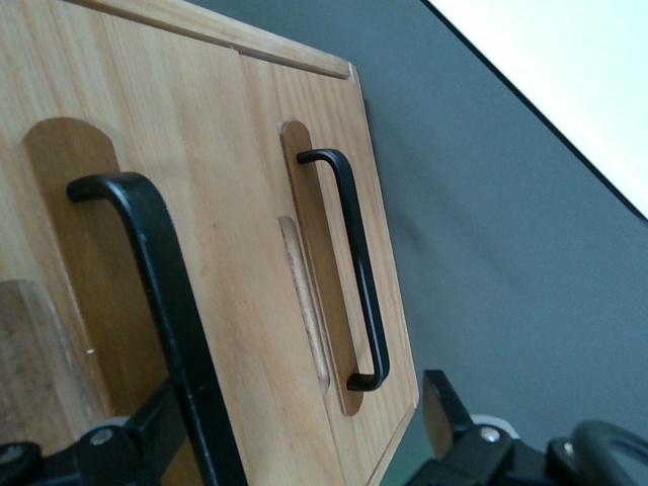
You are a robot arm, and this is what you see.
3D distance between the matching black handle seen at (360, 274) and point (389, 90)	7.2 inches
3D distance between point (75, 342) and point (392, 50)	12.5 inches
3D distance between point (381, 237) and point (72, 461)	11.5 inches
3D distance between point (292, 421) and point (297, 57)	9.3 inches
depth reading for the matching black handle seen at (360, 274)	9.9 inches
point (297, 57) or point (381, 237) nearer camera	point (297, 57)
